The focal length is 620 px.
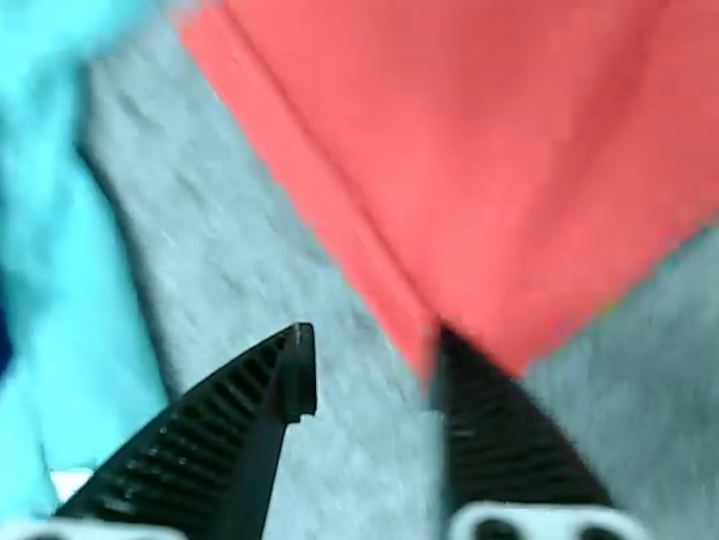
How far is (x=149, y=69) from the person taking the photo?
0.207m

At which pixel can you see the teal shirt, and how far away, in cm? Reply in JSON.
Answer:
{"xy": [56, 126], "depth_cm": 20.4}

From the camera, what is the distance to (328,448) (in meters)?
0.229

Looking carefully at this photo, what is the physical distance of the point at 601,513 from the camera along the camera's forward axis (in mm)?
78

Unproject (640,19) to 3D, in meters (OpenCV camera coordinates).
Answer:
(0.085, -0.076, 0.188)

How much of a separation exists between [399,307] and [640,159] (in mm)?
89

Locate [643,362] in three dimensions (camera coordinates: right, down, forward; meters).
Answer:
(0.096, 0.031, 0.215)

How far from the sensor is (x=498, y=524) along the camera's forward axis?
0.077 metres

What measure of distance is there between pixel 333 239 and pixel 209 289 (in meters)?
0.049

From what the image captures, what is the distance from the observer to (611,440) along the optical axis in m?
0.221

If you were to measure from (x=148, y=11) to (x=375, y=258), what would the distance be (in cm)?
11.4

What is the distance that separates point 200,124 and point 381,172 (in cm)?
6.5

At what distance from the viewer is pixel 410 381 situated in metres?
0.221

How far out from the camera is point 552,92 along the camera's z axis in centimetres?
19.3

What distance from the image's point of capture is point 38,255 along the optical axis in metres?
0.201
